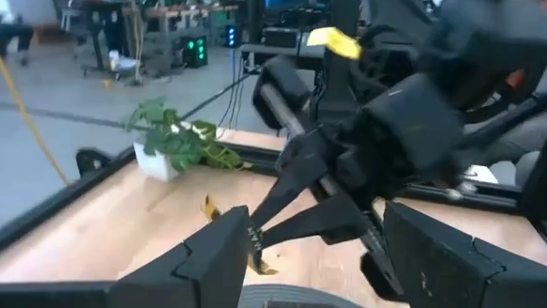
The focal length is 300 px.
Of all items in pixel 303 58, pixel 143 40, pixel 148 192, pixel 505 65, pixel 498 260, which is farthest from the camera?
pixel 143 40

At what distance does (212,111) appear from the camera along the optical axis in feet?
11.069

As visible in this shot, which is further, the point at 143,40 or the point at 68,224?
the point at 143,40

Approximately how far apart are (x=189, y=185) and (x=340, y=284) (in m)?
0.308

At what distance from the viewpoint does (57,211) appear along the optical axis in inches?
18.09

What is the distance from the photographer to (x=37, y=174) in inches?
85.13

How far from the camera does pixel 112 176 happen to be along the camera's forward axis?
1.820 feet

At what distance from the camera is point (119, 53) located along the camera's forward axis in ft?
14.673

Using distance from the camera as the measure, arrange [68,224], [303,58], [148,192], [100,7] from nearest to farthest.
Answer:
[68,224] < [148,192] < [303,58] < [100,7]

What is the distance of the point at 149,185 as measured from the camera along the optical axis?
0.536 meters

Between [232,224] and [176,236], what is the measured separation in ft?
1.233

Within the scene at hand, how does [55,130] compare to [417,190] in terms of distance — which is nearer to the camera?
[417,190]

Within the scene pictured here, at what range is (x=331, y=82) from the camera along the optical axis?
493 millimetres

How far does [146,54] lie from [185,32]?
0.690m

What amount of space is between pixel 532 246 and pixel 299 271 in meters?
0.358

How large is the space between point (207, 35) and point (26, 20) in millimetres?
2598

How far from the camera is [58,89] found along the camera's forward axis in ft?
12.636

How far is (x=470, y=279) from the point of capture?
0.195ft

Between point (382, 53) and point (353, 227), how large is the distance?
0.476ft

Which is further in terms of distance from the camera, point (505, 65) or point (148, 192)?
point (148, 192)

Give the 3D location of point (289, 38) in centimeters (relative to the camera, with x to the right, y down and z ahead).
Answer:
(5.6, -40.0, 105.2)

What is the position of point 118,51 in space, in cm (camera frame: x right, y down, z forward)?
(-222.2, -147.7, 445.3)

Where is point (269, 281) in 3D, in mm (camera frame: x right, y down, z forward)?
(-4, 154, 366)
